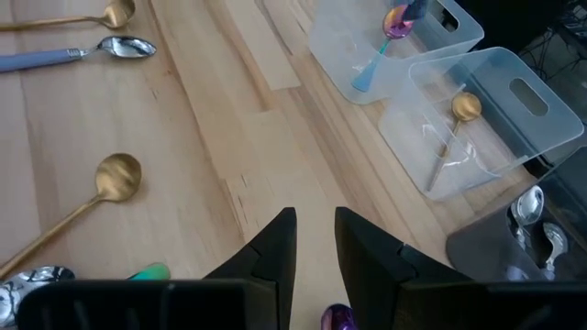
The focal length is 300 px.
In the wrist camera image, does the gripper need to move up or down to point straight at the purple spoon bowl at [335, 317]? Answer in a sentence.
Camera frame says down.
Which direction and how far sideways to align the fingertips with the purple spoon bowl at [335, 317], in meters? A rough figure will do. Tell me briefly.
0.02 metres to the right.
How far does the arm still need to advance before the fingertips are even with the purple spoon bowl at [335, 317], in meters? A rough figure will do. Tell me briefly.
The purple spoon bowl at [335, 317]: 0.07 metres.
